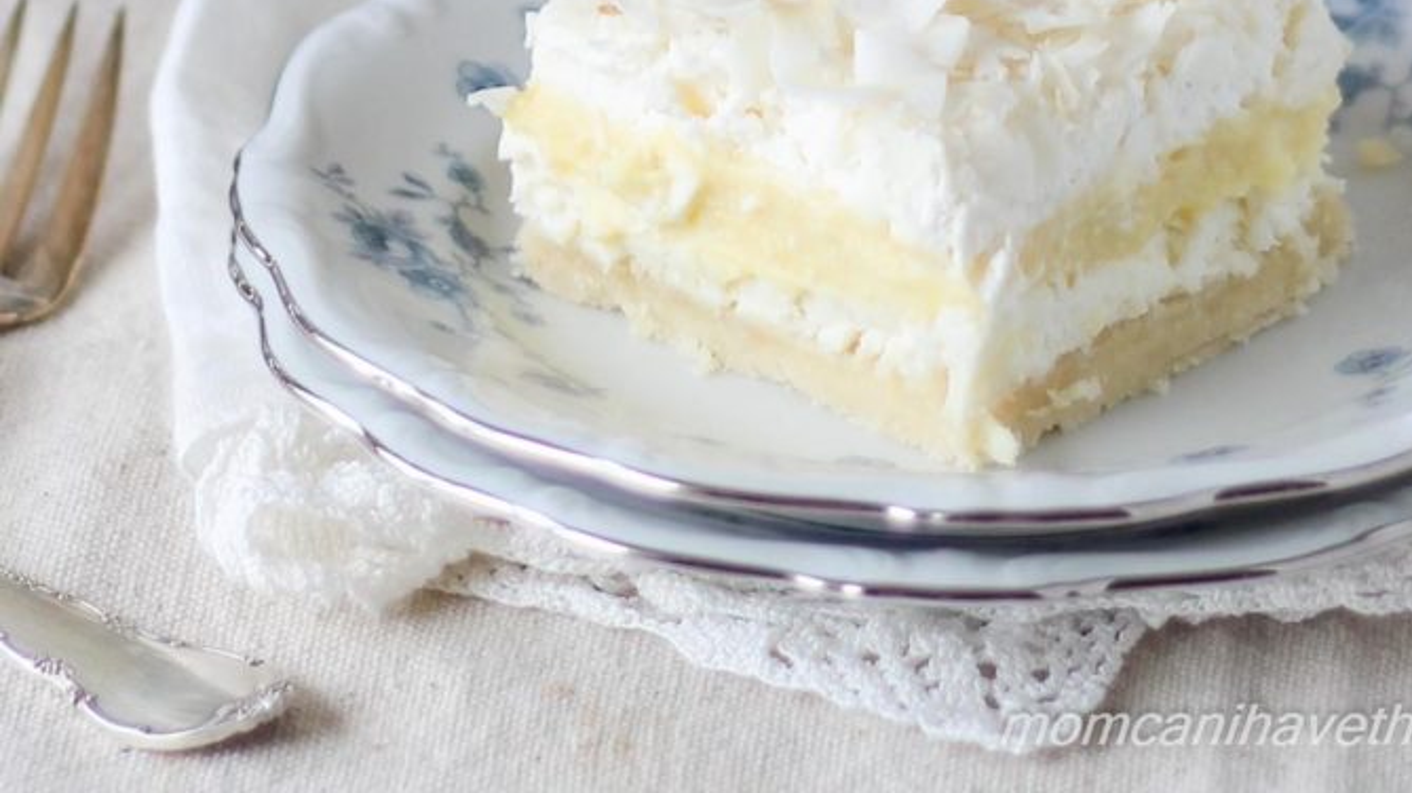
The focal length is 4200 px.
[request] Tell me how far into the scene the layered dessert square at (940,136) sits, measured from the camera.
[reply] Looks like 42.4 centimeters.
